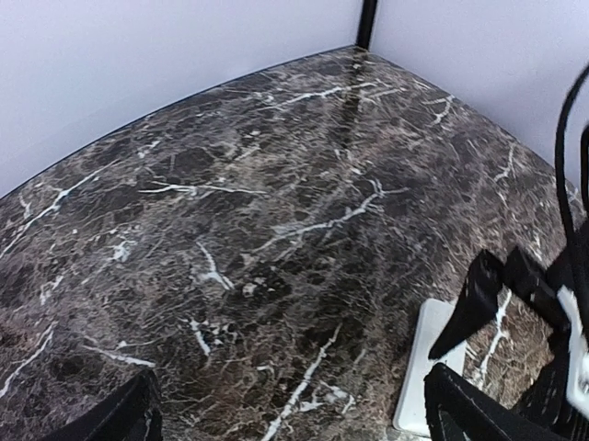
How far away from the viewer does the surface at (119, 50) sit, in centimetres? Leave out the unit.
41.0
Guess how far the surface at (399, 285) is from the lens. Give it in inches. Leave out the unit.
12.8
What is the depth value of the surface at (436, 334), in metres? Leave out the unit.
0.273
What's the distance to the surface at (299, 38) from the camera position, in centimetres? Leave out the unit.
64.6
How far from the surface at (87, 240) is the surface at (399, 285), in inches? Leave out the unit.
14.8
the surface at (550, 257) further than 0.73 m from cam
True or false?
false
